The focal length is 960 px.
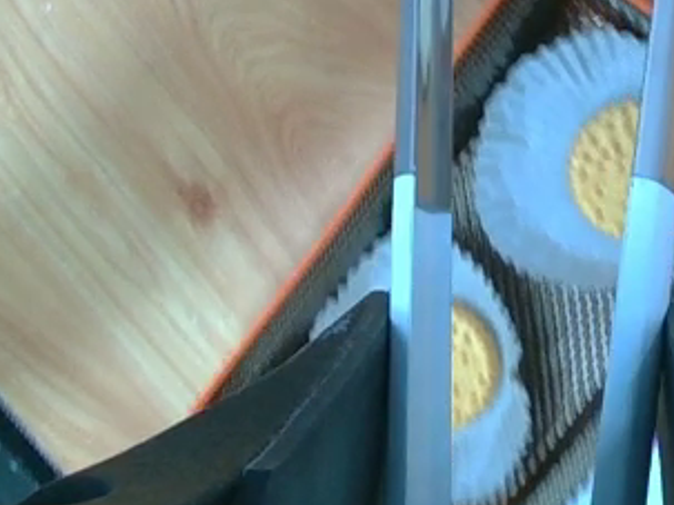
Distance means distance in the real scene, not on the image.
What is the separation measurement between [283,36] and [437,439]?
254mm

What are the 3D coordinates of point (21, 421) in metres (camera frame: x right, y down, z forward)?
(-0.119, 0.065, 0.420)

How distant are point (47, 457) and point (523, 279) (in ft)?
0.682

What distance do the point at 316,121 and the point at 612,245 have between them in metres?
0.118

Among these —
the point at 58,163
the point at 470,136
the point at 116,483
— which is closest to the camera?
the point at 116,483

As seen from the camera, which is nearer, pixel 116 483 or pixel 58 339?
pixel 116 483

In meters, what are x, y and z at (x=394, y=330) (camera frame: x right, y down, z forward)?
(0.008, 0.010, 0.132)

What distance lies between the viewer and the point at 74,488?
3.37 inches

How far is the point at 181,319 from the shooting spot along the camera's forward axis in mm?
387

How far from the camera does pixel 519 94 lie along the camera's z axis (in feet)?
1.033

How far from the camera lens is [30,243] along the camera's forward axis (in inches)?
15.95

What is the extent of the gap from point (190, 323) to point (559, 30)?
7.05 inches

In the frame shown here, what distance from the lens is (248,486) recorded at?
0.084 m

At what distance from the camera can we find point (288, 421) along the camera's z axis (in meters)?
0.099

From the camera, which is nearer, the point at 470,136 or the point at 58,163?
the point at 470,136

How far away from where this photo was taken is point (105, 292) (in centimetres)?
39.6

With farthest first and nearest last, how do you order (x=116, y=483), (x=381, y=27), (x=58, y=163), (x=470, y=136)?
1. (x=58, y=163)
2. (x=381, y=27)
3. (x=470, y=136)
4. (x=116, y=483)

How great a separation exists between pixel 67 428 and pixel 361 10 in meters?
0.199

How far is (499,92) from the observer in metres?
0.313

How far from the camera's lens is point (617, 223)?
310 millimetres

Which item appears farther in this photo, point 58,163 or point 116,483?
point 58,163

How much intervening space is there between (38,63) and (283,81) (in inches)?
3.84

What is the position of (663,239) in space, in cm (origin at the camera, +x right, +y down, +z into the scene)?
(4.6, -0.2, 13.1)
